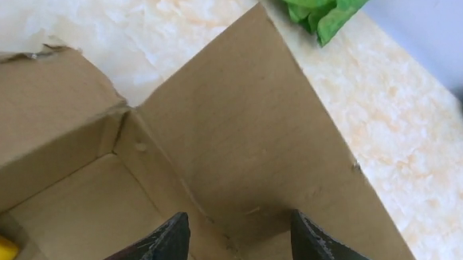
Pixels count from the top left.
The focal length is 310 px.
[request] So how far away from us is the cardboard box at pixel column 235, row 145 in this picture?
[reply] Somewhere near 15.3 centimeters.
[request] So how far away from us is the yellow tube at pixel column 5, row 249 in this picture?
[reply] Somewhere near 18.4 centimeters.
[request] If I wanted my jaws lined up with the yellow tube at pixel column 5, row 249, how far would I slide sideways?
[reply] 14.2 centimeters left or so.
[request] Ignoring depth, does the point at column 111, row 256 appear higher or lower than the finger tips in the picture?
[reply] The point at column 111, row 256 is lower in the picture.
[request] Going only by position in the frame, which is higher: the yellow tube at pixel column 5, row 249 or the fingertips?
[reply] The fingertips are higher in the frame.
